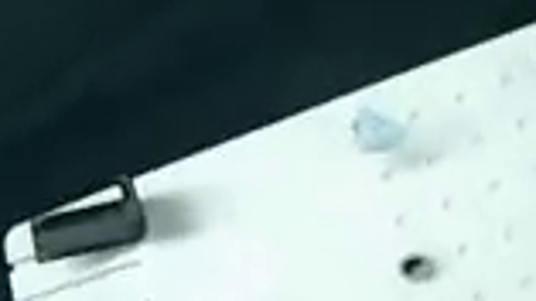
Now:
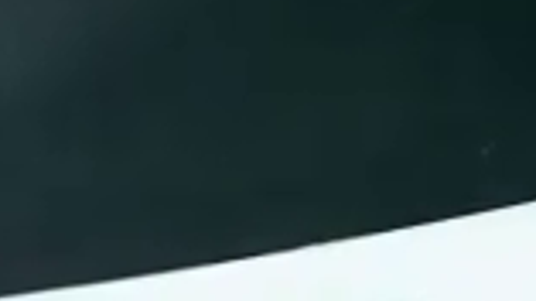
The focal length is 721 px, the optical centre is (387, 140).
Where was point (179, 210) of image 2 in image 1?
[250, 110]
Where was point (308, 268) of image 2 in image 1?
[325, 113]
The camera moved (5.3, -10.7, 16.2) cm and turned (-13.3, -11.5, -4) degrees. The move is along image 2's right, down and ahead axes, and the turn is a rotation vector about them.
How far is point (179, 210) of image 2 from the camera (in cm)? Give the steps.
In image 1: (250, 110)
Lens distortion: too large to triangulate
Depth ≈ 15.7 cm
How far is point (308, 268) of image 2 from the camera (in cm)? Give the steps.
In image 1: (325, 113)
Lens distortion: small
Corrected for the turn = (325, 113) rotated by (13.3, 11.5, 4) degrees = (479, -59)
Parallax in y = -59 - 268 = -327 px
Pixels from centre = -59 - 140 = -199 px
Depth = (focal length * move down - pixels from centre * move ahead) / parallax = (721 * (-10.7) - (-199) * 16.2) / (-327) = (-7714.7 - (-3223.8)) / (-327) = -4490.9 / (-327) = 13.7 cm
